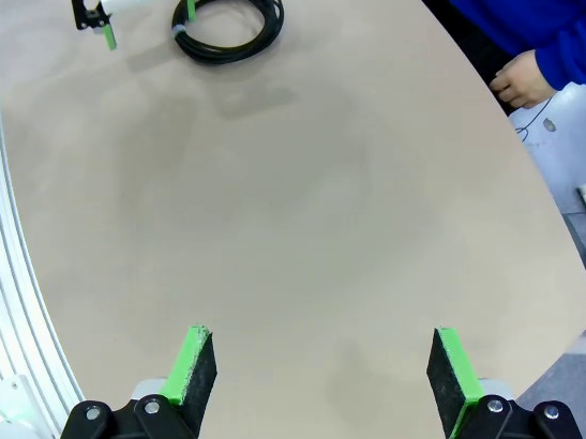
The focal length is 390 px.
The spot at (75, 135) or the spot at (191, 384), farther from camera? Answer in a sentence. Out of the spot at (75, 135) and the spot at (191, 384), the one further from the camera is the spot at (75, 135).
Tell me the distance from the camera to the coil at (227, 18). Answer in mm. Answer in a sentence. The distance from the camera to the coil at (227, 18) is 449 millimeters.
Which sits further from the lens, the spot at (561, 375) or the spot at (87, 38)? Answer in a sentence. Given the spot at (87, 38) and the spot at (561, 375), the farther one from the lens is the spot at (561, 375).
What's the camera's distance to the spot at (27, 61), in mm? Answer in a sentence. Measured from the camera, the spot at (27, 61) is 405 millimeters away.
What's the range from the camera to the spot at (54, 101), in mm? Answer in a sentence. Along the camera's viewing axis, the spot at (54, 101) is 394 millimeters out.
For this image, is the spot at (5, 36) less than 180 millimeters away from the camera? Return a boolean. False
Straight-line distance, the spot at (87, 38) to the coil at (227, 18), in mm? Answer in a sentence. In the real scene, the spot at (87, 38) and the coil at (227, 18) are separated by 186 millimeters, point to point.
